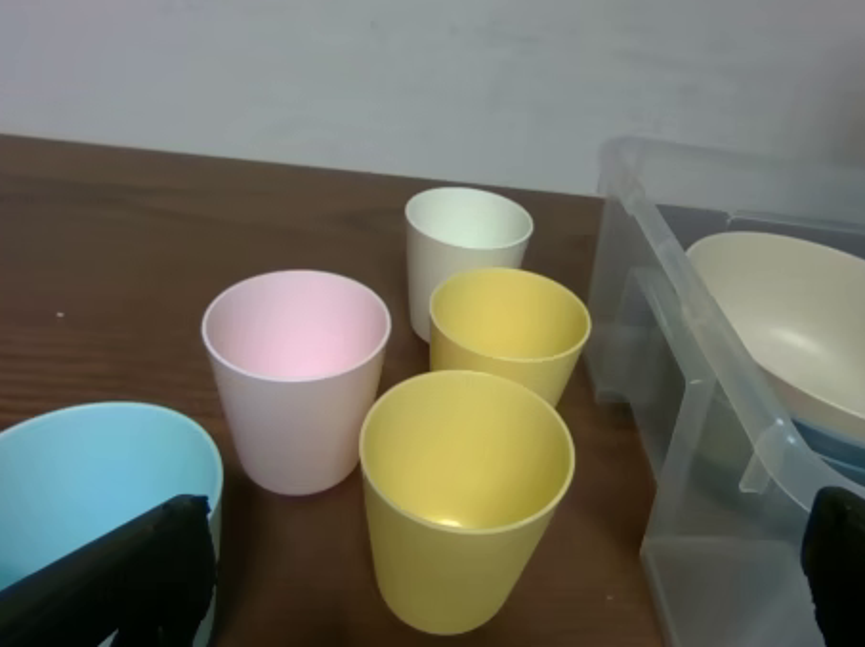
> If a robot correctly reported which side of the blue cup located at (86,464) the white cup located at (468,226) is on, what did it report, right or left?
right
> Where would you grab the blue cup located at (86,464), its left or right side, to pull it in toward the middle of the image?
right
> If the pink cup located at (295,331) were nudged slightly to the left from the camera's view, would the pink cup located at (295,331) and the white cup located at (468,226) end up further apart or closer together?
further apart
> If a flash went off at the camera, which object would its light reach first, the blue cup located at (86,464) or the white cup located at (468,226)?
the blue cup
> If the gripper moves right in the camera's view, relative to the pink cup located at (295,331) is it heading away from it or toward it?
away from it
